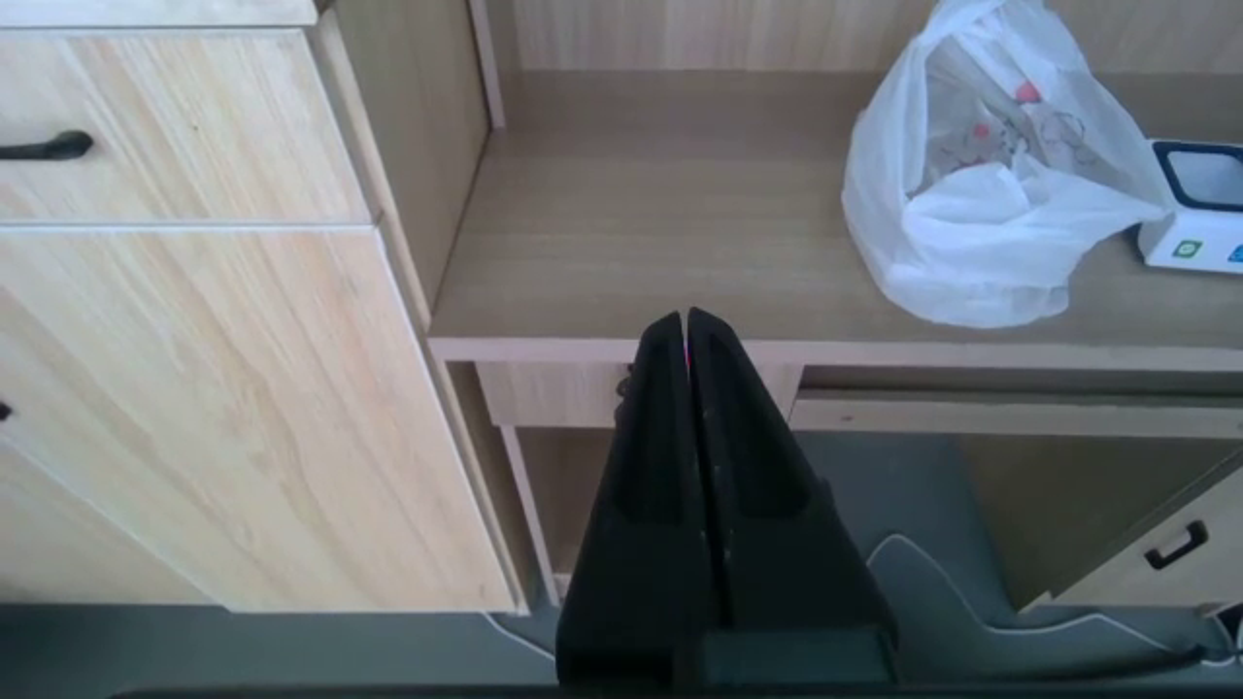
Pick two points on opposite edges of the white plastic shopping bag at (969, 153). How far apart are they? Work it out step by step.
Actual size ≈ 23.6 cm
Opposite edges: (899, 58), (1069, 289)
Size in pixels = √((1069 − 899)² + (289 − 58)²) = 287 px
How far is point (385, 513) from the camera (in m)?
0.695
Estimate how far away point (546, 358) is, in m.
0.495
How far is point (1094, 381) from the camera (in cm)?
58.0
